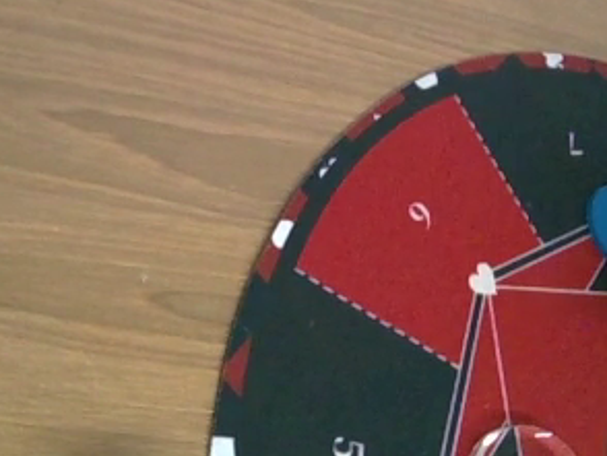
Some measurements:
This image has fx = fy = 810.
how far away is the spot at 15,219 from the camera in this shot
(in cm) Around 30.9cm.
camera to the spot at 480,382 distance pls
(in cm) Around 38.0cm.
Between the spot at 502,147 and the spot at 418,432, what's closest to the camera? The spot at 418,432.
